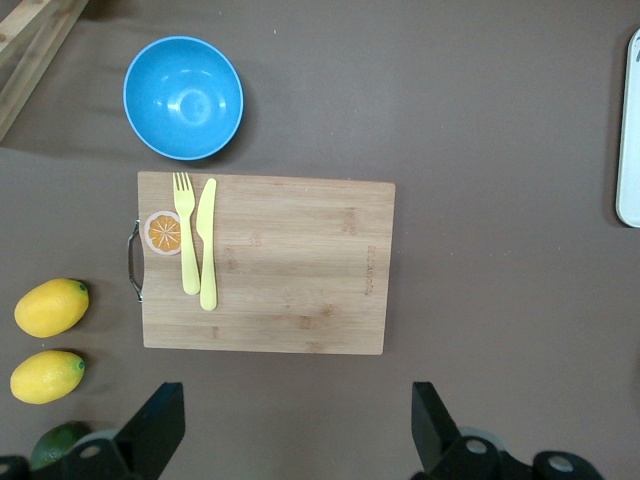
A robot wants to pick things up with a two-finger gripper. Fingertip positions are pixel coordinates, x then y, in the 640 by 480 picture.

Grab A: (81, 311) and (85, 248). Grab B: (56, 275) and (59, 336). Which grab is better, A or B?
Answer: B

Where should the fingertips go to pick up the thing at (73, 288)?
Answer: [[39, 276], [75, 333]]

